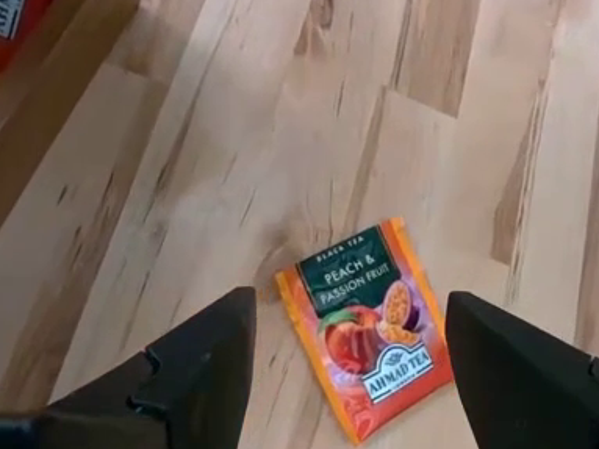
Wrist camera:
Identify the one closer to the camera: point (x=488, y=251) or point (x=534, y=24).
point (x=488, y=251)

Identify the one closer to the camera: point (x=61, y=7) or point (x=233, y=443).
point (x=233, y=443)

Identify the one closer to the camera: point (x=527, y=144) or point (x=211, y=298).
point (x=211, y=298)

